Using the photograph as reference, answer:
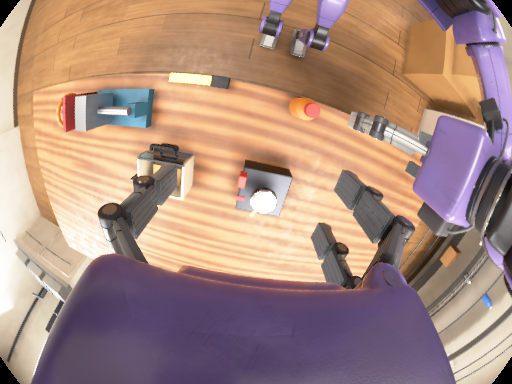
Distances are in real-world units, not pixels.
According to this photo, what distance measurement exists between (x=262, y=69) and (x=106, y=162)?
3.460 feet

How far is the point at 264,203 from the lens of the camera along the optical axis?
454 millimetres

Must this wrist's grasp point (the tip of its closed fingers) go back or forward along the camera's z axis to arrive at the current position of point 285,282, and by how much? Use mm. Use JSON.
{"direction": "back", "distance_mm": 105}

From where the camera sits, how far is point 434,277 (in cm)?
183.0

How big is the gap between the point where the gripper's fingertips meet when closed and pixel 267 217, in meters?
0.47

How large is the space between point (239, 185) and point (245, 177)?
0.03m

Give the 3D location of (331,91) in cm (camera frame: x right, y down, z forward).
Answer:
(53.3, -71.0, 108.6)

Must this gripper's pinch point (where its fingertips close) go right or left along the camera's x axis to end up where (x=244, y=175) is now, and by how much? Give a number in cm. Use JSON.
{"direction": "left", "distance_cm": 2.6}

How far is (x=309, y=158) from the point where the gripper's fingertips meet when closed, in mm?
403

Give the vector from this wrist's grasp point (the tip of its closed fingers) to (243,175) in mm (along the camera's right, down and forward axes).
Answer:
(-28, -39, 284)

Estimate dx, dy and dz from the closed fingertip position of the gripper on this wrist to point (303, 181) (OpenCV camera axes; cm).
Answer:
(14.5, -3.2, 39.5)

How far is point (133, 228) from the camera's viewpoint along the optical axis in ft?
0.27

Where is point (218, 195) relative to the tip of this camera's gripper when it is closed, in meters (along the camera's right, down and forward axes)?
(-0.116, 0.011, 0.416)

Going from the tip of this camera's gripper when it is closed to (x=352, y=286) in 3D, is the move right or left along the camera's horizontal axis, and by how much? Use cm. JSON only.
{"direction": "right", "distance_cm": 6.5}

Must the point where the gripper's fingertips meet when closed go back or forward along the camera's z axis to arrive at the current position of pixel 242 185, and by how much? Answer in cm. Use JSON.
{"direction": "forward", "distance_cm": 28.8}

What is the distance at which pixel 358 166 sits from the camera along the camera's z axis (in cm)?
51.6

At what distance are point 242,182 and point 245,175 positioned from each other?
1.8 centimetres

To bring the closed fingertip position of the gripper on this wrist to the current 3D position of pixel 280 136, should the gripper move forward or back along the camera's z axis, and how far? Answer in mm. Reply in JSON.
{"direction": "forward", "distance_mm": 330}

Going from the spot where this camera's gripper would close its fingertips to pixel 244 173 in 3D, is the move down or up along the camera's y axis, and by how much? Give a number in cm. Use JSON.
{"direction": "up", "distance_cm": 4.5}

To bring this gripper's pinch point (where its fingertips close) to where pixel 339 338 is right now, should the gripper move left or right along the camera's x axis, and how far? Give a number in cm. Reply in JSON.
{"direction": "right", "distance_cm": 1.6}
